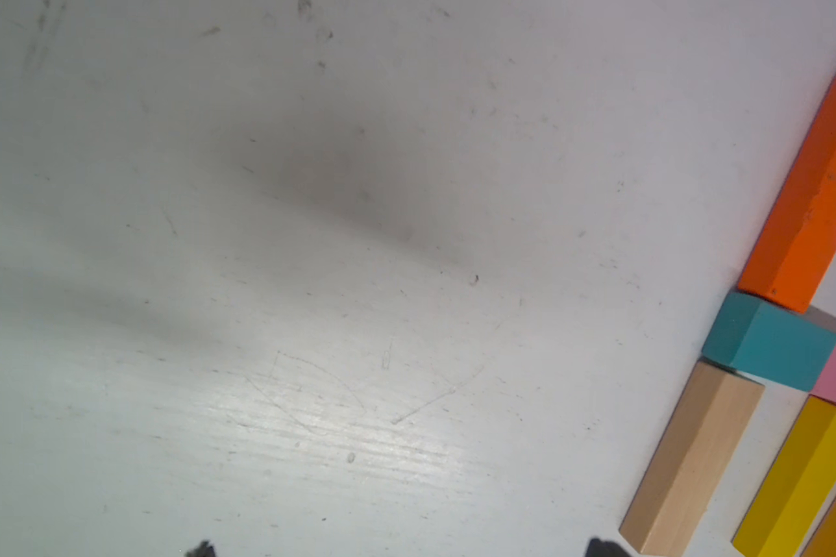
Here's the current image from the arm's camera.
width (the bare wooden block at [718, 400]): 32 mm.
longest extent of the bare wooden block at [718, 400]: 88 mm.
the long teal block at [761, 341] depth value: 185 mm.
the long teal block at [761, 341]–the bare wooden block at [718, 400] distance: 29 mm.
